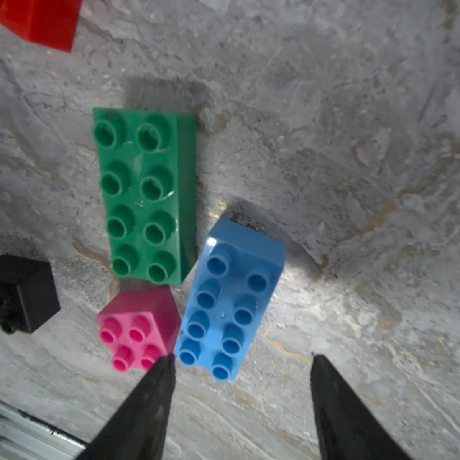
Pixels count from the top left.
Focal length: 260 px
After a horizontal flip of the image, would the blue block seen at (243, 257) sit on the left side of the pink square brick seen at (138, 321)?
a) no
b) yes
b
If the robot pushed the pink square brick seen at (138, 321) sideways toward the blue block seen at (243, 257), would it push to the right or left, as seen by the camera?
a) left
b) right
b
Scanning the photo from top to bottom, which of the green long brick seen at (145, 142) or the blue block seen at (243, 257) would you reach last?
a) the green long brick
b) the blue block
b
